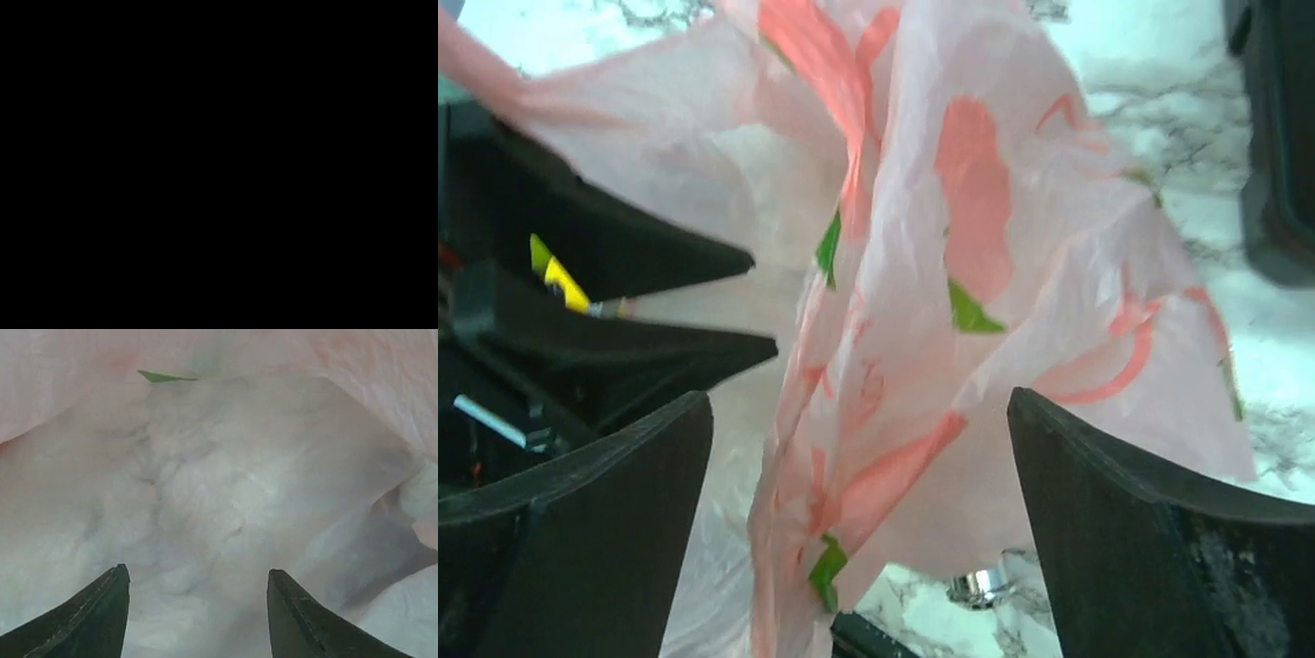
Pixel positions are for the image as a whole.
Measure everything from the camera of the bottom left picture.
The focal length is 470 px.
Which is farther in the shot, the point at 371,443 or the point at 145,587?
the point at 371,443

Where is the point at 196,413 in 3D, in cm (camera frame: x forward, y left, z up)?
(27.0, 1.3, 4.5)

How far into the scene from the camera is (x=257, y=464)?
27.1 centimetres

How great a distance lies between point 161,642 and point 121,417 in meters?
0.122

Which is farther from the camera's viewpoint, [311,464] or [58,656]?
[311,464]

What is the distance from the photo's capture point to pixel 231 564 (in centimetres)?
25.3

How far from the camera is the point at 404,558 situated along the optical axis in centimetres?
27.3

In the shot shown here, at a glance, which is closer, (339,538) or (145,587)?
(145,587)

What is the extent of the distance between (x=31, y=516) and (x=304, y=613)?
0.176 metres

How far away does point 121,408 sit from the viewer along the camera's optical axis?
0.260 m

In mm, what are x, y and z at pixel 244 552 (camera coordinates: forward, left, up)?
(256, -14, -33)

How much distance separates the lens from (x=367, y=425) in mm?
294

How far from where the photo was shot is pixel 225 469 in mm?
266

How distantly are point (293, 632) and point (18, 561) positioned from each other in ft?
0.573

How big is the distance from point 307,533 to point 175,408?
0.340 ft

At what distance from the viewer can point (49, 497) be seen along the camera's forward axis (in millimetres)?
239

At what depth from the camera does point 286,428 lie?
0.281 metres

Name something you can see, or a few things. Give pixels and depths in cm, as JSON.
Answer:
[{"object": "plastic bag", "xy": [226, 459], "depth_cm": 26.7}]
